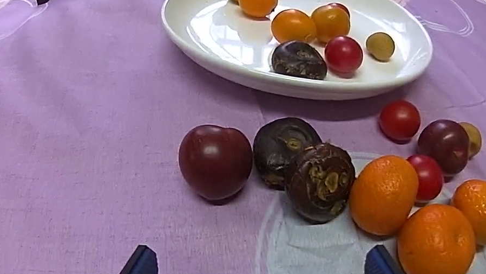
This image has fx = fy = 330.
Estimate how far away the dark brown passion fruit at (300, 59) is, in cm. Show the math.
Real size: about 4.2 cm
Opposite edges: (271, 54), (326, 65)
Size in pixels = sqrt((326 - 271)^2 + (65 - 54)^2) = 56 px
Depth = focal length * real size / size in pixels = 330 * 4.2 / 56 = 24.8 cm
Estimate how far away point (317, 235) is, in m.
0.18
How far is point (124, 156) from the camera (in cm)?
20.4
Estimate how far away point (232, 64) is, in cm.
20.9
